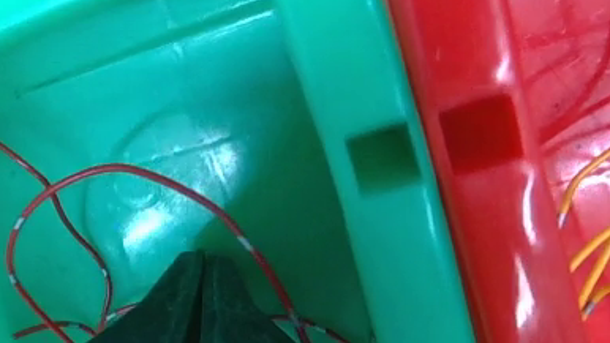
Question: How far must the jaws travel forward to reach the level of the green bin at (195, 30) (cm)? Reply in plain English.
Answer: The fingertips would draw level with the green bin at (195, 30) after a forward move of 3.5 cm.

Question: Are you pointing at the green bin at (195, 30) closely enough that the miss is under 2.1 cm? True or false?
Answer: false

